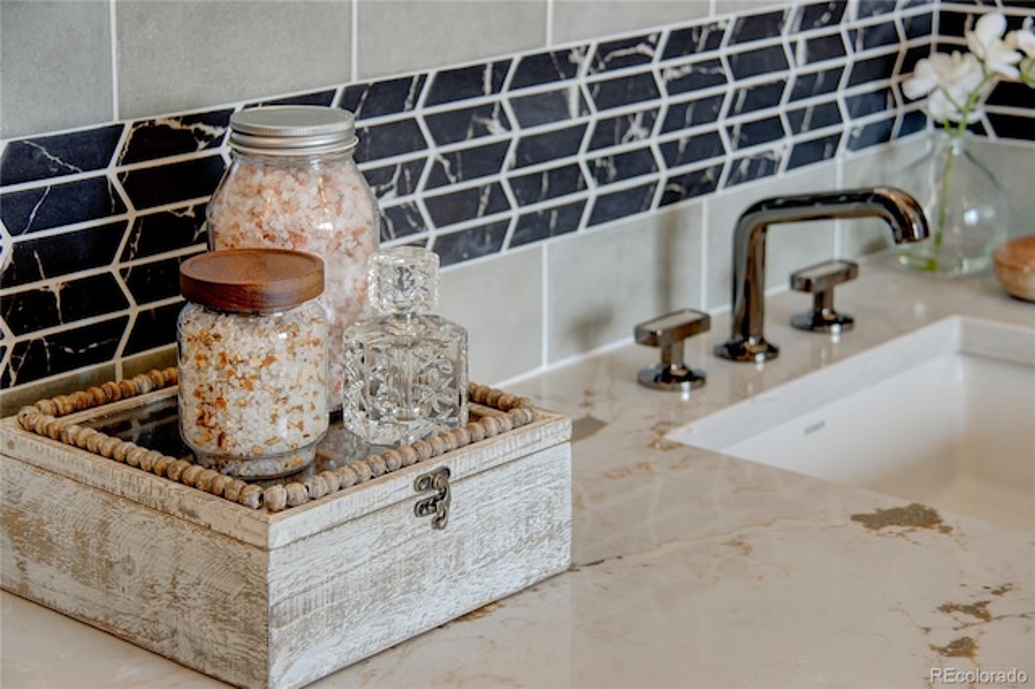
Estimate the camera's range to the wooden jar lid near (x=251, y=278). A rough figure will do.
1.4 m

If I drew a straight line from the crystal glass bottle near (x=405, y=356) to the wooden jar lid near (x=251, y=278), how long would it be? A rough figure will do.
0.1 m

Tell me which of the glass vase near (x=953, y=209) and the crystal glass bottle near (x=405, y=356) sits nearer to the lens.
the crystal glass bottle

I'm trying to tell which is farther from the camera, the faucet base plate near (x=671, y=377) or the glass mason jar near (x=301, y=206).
the faucet base plate

